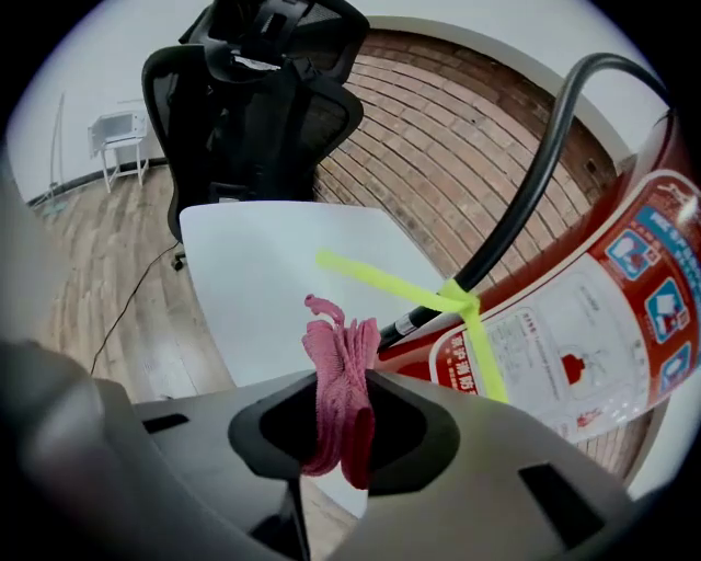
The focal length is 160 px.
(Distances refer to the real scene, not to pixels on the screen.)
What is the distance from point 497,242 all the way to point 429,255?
52.3 centimetres

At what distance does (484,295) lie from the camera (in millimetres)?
89

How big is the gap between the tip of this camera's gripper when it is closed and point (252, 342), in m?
0.099

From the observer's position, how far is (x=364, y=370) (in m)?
0.097

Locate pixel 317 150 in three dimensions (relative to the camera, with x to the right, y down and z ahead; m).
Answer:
(-0.081, -0.375, 0.369)

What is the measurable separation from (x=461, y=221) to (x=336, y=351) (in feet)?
1.830

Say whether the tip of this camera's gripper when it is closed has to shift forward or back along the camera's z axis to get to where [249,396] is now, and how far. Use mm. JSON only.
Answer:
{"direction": "back", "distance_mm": 45}

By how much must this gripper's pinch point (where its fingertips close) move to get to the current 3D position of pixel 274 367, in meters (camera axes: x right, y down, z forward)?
(-0.065, 0.025, 0.042)

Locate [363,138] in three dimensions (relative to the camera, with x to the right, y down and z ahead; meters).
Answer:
(0.066, -0.614, 0.538)

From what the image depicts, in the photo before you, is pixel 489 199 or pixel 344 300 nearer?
pixel 344 300

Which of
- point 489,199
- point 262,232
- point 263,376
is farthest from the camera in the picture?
point 489,199

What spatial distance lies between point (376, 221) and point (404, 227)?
0.473ft

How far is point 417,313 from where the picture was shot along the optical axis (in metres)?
0.115

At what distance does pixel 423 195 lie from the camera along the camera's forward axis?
0.487 meters

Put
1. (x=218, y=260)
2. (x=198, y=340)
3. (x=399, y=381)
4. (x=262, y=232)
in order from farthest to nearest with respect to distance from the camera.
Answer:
(x=198, y=340) → (x=262, y=232) → (x=218, y=260) → (x=399, y=381)

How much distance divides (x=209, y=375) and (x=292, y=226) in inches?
30.61

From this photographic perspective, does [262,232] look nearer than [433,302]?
No

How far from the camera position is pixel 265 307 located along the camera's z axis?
0.584ft

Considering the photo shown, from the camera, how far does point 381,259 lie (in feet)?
1.230

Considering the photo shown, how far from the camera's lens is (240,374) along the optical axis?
0.129 meters

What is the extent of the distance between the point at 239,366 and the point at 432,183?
0.653 metres

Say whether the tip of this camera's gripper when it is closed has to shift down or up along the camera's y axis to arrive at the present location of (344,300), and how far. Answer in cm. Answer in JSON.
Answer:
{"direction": "up", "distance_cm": 3.5}

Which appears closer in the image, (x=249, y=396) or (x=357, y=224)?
(x=249, y=396)

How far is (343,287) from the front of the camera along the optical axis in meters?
0.258

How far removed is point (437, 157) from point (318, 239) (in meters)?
0.497

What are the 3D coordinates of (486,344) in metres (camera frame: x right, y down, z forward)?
(0.074, 0.029, 0.069)

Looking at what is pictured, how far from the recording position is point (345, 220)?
1.273 feet
